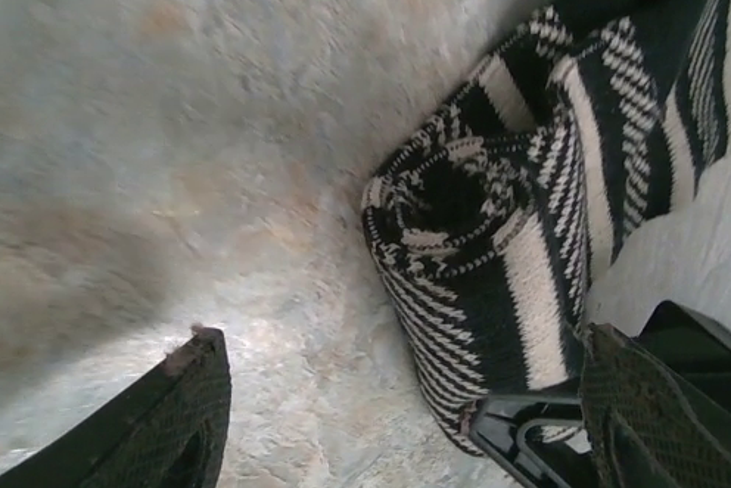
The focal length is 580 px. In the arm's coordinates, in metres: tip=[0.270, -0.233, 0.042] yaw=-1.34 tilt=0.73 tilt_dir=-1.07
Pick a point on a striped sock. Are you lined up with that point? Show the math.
Striped sock: at (519, 246)
Where the gripper would land if lowered straight down: (295, 279)
Error right in the image ≈ 0.039 m
Error up in the image ≈ 0.005 m
Image right, in the arm's axes = (cos(yaw), sin(yaw)) = (cos(-1.34), sin(-1.34)) = (0.229, -0.973)
Image up, in the arm's axes = (-sin(yaw), cos(yaw)) = (0.973, 0.229)
Move = error right × image right + error up × image up = 0.039 × (0.229, -0.973) + 0.005 × (0.973, 0.229) = (0.014, -0.037) m
Target = tip + move = (0.270, -0.233) + (0.014, -0.037) = (0.284, -0.270) m
Distance to move = √(0.014² + (-0.037)²) = 0.040 m
Lined up (within 0.02 m)? 0.040 ≥ 0.02, so no
